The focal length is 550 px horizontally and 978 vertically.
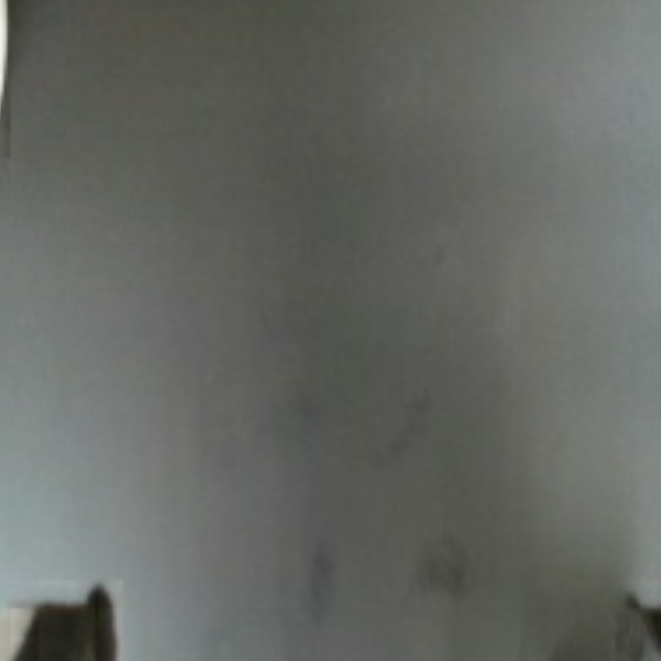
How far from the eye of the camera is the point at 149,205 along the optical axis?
6.85 inches

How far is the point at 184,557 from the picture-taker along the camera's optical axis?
19.1 centimetres

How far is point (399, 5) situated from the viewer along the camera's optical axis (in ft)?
0.55

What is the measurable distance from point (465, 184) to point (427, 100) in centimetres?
1.9

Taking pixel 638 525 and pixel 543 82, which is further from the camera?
pixel 638 525

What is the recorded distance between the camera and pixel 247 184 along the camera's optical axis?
0.569 feet

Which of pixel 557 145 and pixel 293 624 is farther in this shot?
pixel 293 624

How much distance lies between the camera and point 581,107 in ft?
0.57

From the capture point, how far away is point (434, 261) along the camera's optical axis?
0.584 ft

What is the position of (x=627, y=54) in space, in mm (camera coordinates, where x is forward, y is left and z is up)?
(171, -90, 47)

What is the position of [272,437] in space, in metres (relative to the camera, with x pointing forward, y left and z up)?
(0.185, 0.019, -0.020)

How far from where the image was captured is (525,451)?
188mm

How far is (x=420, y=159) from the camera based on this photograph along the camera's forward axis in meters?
0.17

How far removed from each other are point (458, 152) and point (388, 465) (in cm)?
6.2

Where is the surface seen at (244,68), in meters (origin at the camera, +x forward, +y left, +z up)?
(0.168, 0.026, 0.044)

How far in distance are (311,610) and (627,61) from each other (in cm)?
14.3

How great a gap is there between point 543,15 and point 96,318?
0.15 meters

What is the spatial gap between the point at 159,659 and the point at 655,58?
0.646 ft

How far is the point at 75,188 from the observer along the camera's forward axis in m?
0.17

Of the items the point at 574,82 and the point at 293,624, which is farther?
the point at 293,624
